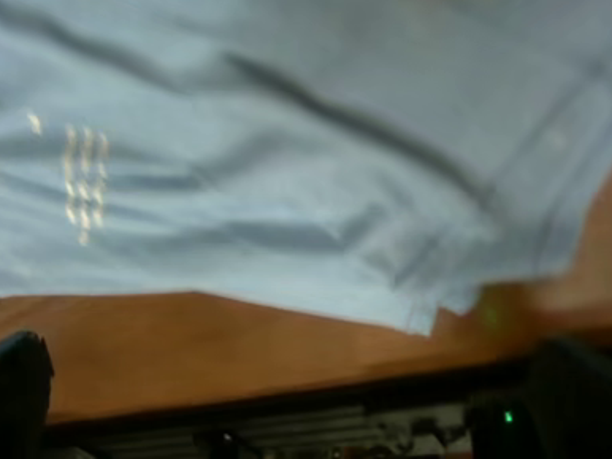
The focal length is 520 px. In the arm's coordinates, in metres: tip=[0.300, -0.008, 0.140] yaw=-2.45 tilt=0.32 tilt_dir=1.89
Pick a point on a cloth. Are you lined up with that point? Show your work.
Cloth: at (287, 99)
Where the gripper would land: (335, 14)
Gap right in the image ≈ -0.019 m
Gap up in the image ≈ -0.042 m
Image right, in the arm's axes = (cos(yaw), sin(yaw)) = (cos(-2.45), sin(-2.45)) = (-0.770, -0.638)
Image up, in the arm's axes = (-sin(yaw), cos(yaw)) = (0.638, -0.770)
Move = gap right × image right + gap up × image up = -0.019 × (-0.770, -0.638) + (-0.042) × (0.638, -0.770) = (-0.012, 0.044) m
Goal = tip + move = (0.300, -0.008) + (-0.012, 0.044) = (0.288, 0.036) m
Length of the move = √((-0.012)² + 0.044²) = 0.046 m
Lined up (within 0.02 m)? 0.046 ≥ 0.02, so no
